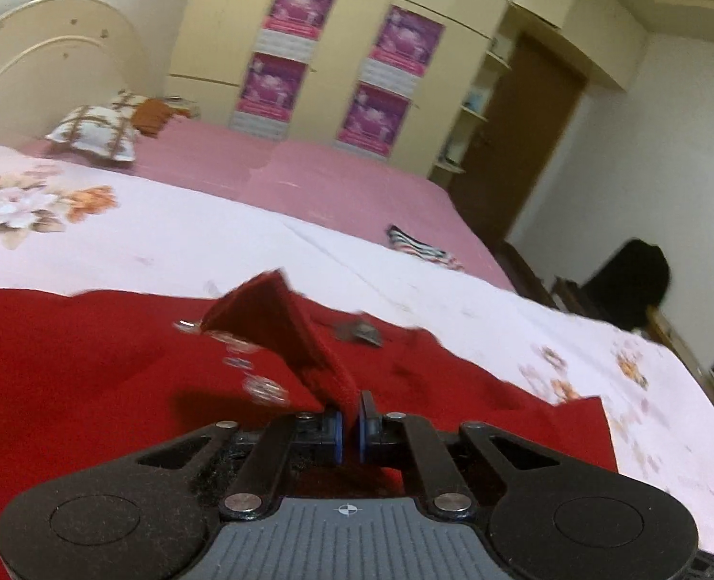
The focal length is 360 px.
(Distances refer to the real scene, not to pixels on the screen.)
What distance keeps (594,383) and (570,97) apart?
3.350 meters

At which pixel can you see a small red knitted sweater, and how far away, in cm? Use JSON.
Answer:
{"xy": [84, 365], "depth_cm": 16.7}

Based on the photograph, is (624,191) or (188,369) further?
(624,191)

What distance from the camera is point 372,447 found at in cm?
9.7

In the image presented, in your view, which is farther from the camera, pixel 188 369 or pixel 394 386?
pixel 394 386

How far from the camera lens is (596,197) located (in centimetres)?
241.1

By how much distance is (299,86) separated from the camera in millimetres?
2152

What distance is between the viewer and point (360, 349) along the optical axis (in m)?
0.286

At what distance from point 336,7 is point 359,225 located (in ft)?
6.063

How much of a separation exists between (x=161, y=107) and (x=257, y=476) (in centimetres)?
204.8

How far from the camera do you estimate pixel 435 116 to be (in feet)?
7.597

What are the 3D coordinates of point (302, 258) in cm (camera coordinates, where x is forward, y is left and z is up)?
(38.0, 5.9, 3.4)

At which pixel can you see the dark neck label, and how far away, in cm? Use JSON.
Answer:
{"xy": [357, 332], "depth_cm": 29.7}

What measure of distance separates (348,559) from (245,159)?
1.616 meters

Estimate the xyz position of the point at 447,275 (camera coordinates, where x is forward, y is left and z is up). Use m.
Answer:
(0.472, -0.122, 0.020)

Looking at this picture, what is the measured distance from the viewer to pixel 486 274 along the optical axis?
114.6 cm

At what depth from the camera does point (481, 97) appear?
2.566 metres

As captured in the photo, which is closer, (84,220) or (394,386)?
(394,386)

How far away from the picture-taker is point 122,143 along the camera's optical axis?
1.036 metres
